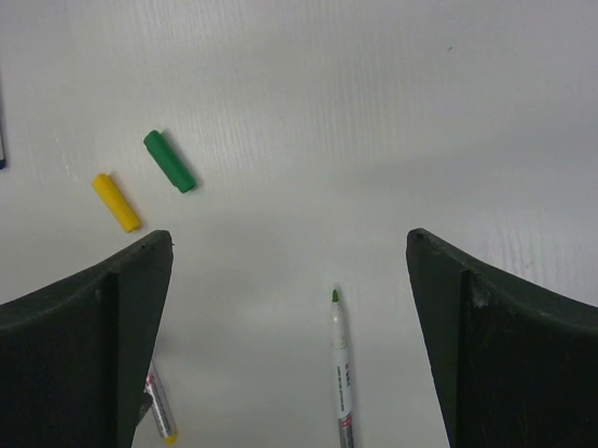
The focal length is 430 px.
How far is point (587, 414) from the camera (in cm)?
6.2
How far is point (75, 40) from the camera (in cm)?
27.2
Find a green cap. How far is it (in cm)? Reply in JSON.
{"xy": [160, 149], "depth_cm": 26.1}
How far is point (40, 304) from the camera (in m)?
0.084
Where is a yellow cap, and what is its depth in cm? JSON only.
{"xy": [104, 187], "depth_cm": 27.8}
